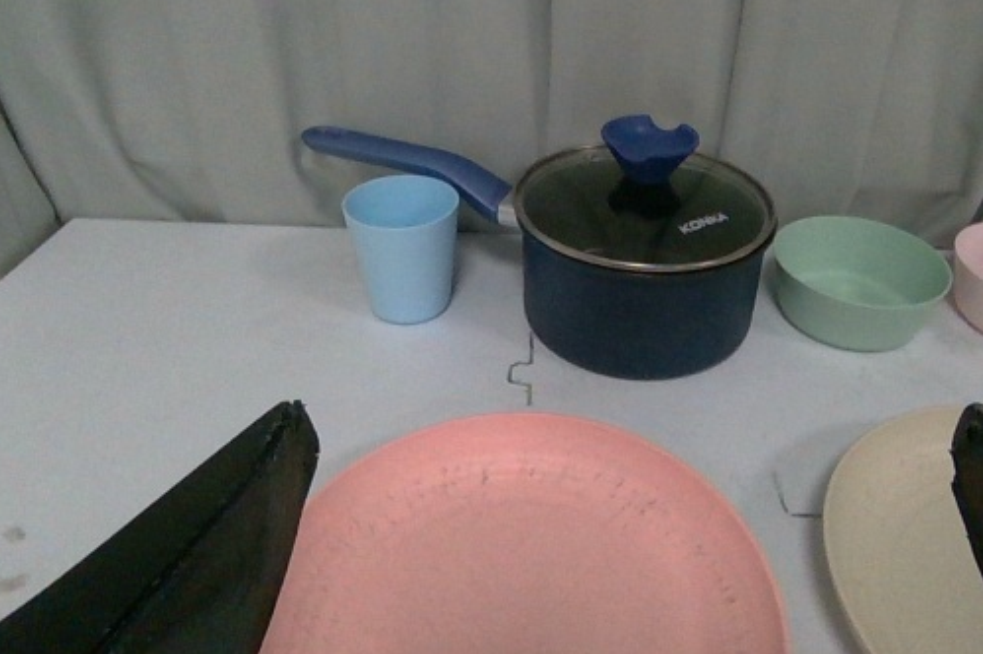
| gripper-frame offset to the pink plate seen at (x=526, y=568) | Left 1.7 cm, down 25.4 cm, forward 17.1 cm. |
